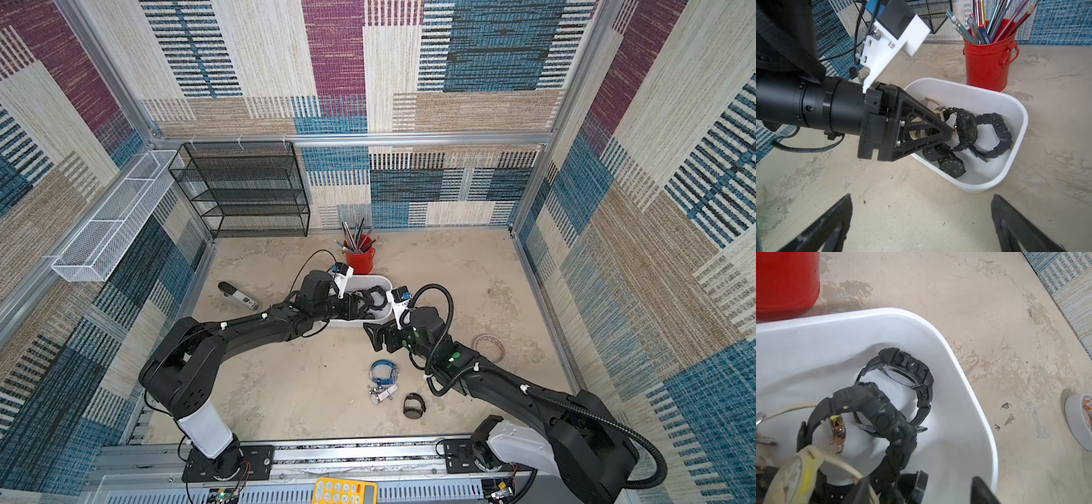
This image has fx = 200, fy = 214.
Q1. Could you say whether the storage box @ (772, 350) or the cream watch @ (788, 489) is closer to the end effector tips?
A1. closer: the cream watch

